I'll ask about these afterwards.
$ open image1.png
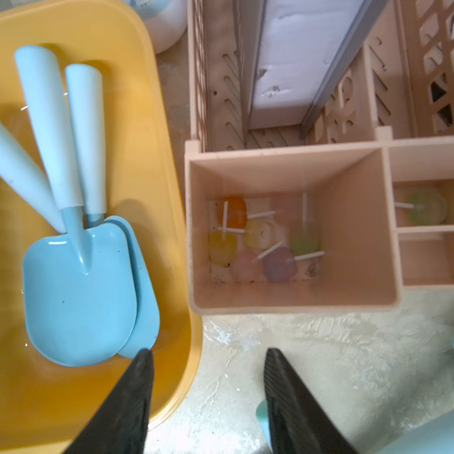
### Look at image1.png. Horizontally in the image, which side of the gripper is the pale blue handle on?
Left

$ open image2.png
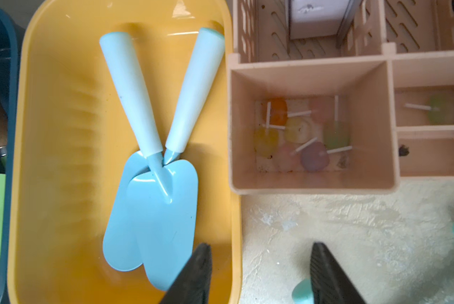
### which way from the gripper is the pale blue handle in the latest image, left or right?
Left

